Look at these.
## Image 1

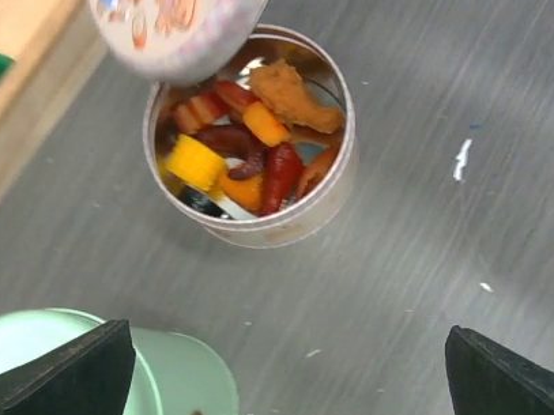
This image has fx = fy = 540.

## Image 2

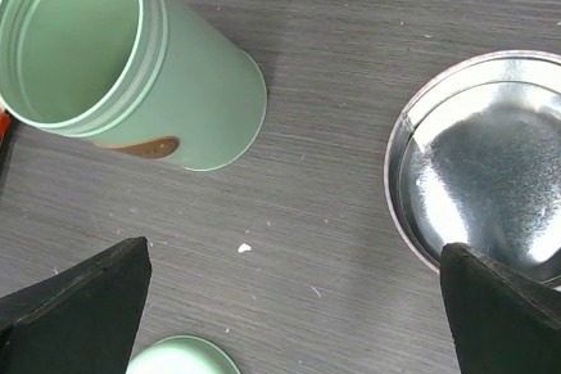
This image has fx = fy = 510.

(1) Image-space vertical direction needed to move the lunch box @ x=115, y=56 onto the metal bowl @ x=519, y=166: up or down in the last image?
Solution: down
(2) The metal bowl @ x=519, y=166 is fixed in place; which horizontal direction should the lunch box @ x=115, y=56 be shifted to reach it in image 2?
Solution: right
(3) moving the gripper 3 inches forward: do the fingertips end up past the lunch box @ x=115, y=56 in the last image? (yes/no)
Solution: no
